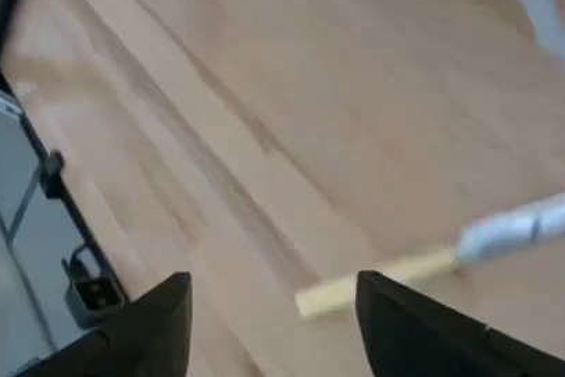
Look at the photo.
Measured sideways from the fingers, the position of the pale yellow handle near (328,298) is 0.053 m right.
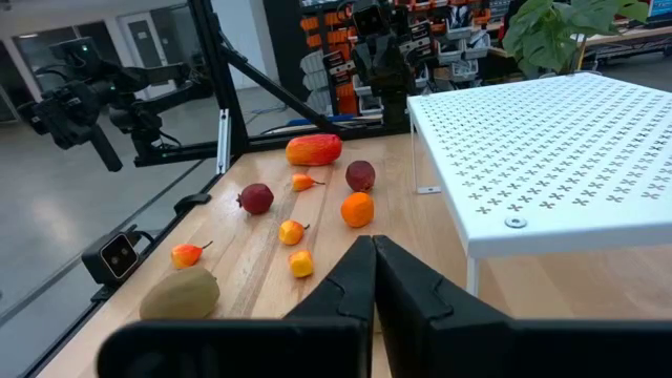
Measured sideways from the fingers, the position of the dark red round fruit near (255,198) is 0.132 m left.
